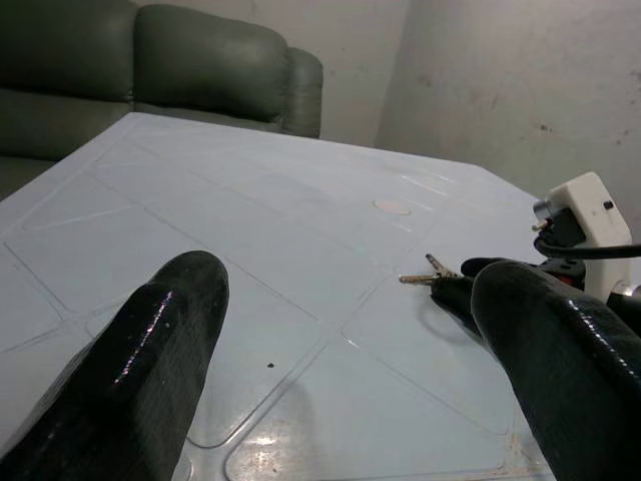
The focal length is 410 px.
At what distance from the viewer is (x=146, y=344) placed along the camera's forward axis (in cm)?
6.3

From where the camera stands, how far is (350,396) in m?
0.21

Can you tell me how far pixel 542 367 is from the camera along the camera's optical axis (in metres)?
0.08

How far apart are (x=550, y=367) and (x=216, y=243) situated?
0.30 metres

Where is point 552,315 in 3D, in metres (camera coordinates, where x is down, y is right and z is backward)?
(0.014, 0.042, -0.074)

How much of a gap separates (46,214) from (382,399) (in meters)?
0.30

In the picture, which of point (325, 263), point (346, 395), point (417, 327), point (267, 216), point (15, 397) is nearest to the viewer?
point (15, 397)

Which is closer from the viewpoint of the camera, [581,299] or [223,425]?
[581,299]

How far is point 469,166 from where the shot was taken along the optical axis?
2.981ft

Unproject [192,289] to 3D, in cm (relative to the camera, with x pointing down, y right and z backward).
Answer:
(1.0, -2.6, -8.1)

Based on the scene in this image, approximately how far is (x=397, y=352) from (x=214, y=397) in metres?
0.12

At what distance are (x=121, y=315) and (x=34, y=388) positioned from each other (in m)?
0.16

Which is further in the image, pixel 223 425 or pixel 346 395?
pixel 346 395

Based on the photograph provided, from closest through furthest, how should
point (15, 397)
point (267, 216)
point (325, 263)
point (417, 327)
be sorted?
point (15, 397)
point (417, 327)
point (325, 263)
point (267, 216)

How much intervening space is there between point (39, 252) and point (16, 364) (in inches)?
4.53

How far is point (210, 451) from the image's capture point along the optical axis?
170 millimetres

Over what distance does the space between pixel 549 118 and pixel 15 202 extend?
1.10 metres

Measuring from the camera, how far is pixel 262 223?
40.3 centimetres

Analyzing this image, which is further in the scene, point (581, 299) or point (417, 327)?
point (417, 327)

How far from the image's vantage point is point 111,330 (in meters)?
0.06

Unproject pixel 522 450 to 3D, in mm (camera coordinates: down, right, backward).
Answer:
(107, 100, -205)

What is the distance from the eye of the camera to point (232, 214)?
410 millimetres

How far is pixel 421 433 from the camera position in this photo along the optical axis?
0.663 ft
